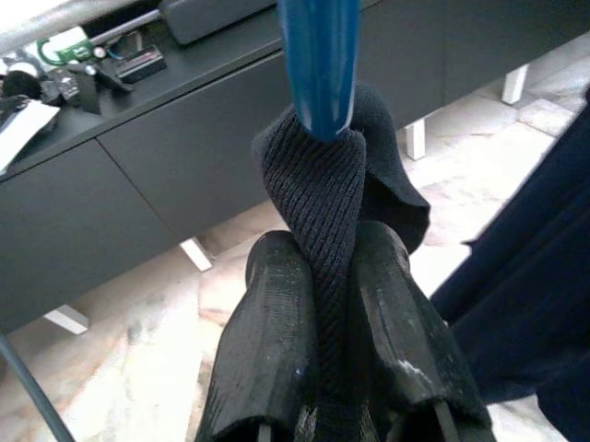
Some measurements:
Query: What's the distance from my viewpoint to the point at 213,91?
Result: Approximately 65.9 cm.
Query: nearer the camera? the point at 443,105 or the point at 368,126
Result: The nearer one is the point at 368,126.
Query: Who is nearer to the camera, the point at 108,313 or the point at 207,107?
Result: Should be the point at 207,107.
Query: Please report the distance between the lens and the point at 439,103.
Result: 90.5 cm, roughly.
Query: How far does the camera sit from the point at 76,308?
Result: Somewhere near 109.1 cm.
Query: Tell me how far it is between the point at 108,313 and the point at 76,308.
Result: I'd say 11.6 cm.
